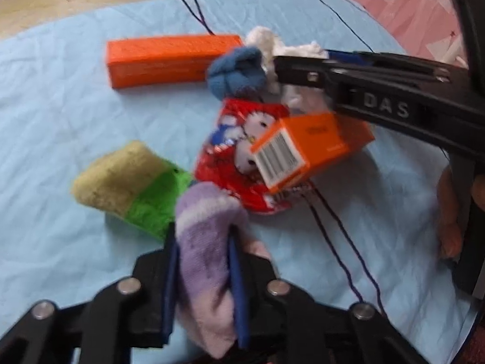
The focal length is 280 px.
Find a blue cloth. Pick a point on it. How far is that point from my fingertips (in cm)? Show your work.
Where the fingertips would meet: at (201, 241), depth ~ 13.1 cm
Blue cloth: at (237, 73), depth ~ 15.7 cm
Forward = object depth - fingertip depth = 15.7 - 13.1 = 2.6 cm
Right of the fingertips ~ 2.1 cm
Down from the fingertips ~ -9.0 cm
Straight-line distance = sqrt(forward**2 + right**2 + down**2) = sqrt(2.6**2 + 2.1**2 + (-9.0)**2) = 9.6 cm
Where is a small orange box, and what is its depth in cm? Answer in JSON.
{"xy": [148, 60], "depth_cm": 16.0}
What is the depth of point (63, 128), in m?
0.158
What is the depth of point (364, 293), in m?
0.128
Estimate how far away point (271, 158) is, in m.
0.113
